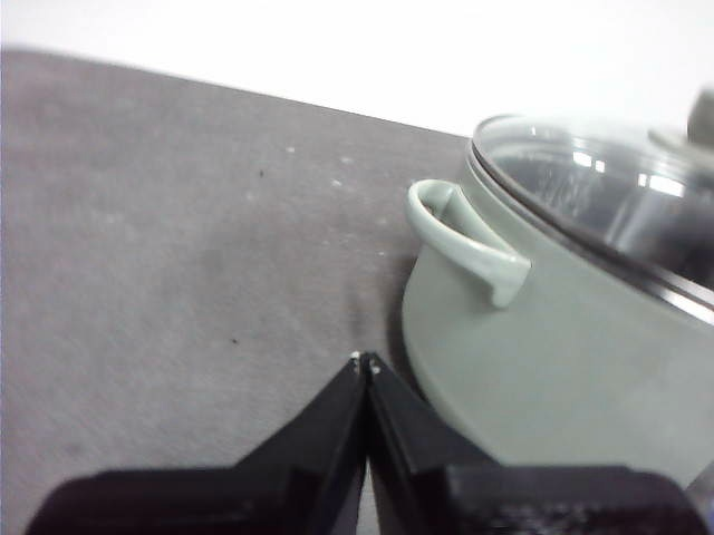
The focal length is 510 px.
Q: Spin the picture half a turn in its own plane. Which side of the lid is the pot handle on then, right or left?
A: Right
Q: If the lid were knocked directly away from the pot handle, would it slide toward the left or right edge of the picture?
A: Right
Q: If a depth map placed the lid at the distance where the pot handle really is, would the mapped distance for the lid be too high or too low?
A: Too low
